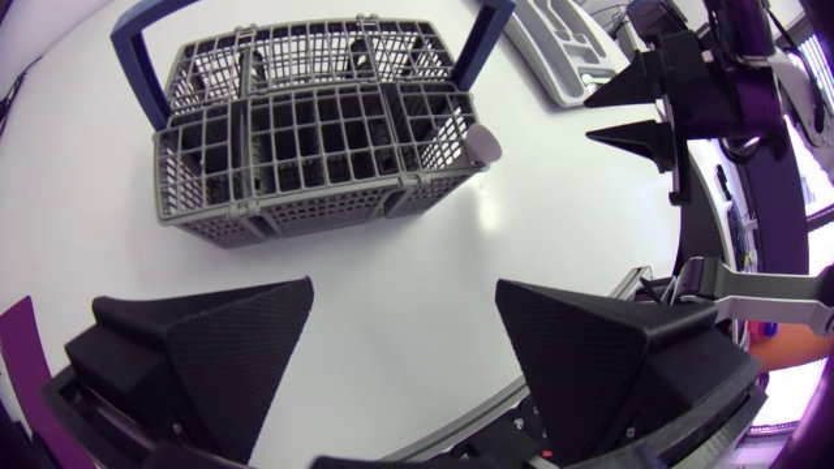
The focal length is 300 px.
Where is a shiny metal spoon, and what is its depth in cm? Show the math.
Position in the image: (482, 141)
Edge pixels: (466, 131), (496, 161)
Size in pixels = sqrt((496 - 466)^2 + (161 - 131)^2) = 42 px
Physical size ≈ 2.6 cm
Distance = focal length * physical size / size in pixels = 300 * 2.6 / 42 = 18.6 cm
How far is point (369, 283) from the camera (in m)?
0.27
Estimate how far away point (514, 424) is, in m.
0.22
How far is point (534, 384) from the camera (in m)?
0.07
